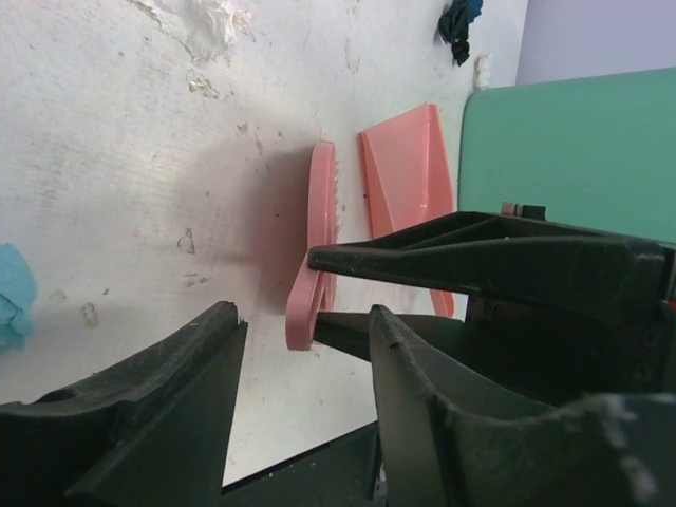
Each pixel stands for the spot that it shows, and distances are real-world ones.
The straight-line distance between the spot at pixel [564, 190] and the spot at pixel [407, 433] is 20.1 inches.
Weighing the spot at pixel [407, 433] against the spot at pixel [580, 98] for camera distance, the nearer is the spot at pixel [407, 433].
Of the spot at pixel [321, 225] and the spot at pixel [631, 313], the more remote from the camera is the spot at pixel [321, 225].
